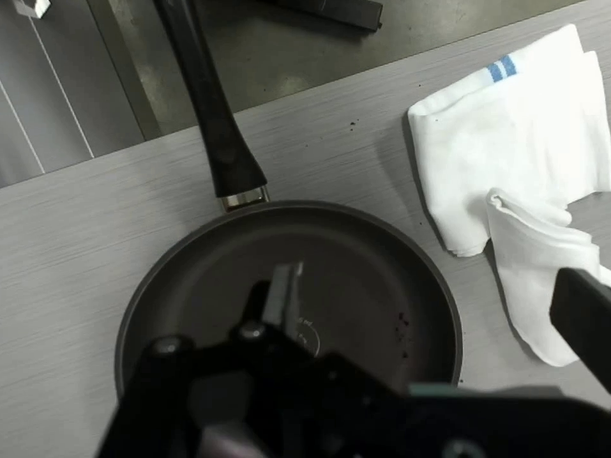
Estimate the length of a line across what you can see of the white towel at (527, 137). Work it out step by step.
Physical size ≈ 19.5 cm
Opposite edges: (423, 186), (604, 101)
Size in pixels = √((604 - 423)² + (186 - 101)²) = 200 px
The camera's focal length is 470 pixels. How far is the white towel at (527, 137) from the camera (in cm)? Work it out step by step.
Distance from the camera = focal length × physical size / size in pixels = 470 × 19.5 / 200 = 45.8 cm
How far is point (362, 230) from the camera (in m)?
0.442
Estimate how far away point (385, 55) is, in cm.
133.6
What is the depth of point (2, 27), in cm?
64.5
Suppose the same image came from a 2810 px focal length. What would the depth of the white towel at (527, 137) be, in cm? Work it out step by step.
Distance from the camera = focal length × physical size / size in pixels = 2810 × 19.5 / 200 = 274.0 cm
